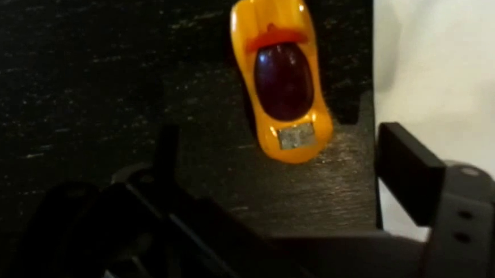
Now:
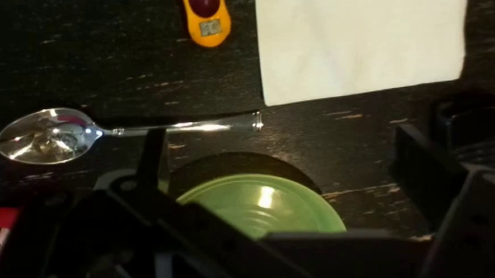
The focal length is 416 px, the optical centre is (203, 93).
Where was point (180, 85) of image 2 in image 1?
[242, 214]
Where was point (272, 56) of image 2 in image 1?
hidden
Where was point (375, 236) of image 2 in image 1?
on the gripper
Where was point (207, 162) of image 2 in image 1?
out of view
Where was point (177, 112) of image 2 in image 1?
hidden
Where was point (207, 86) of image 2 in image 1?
[287, 215]
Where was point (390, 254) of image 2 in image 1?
on the gripper
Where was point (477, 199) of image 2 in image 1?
on the gripper
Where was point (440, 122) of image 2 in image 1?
out of view
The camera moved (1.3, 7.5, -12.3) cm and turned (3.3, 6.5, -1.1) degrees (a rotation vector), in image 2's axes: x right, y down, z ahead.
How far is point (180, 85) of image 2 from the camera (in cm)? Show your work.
In image 1: (242, 214)
Lens distortion: small
Corrected for the turn = (242, 214) rotated by (-3.3, -6.5, 1.1) degrees = (192, 240)
Shift in y = 240 - 85 = 155 px
Pixels from centre = 240 - 93 = 147 px
Depth = (focal length * move down - pixels from centre * move ahead) / shift = (416 * 7.5 - 147 * (-12.3)) / 155 = (3120 - (-1808.1)) / 155 = 4928.1 / 155 = 31.8 cm
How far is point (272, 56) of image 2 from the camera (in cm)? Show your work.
In image 1: hidden, so can't triangulate
Depth ≈ 31.9 cm
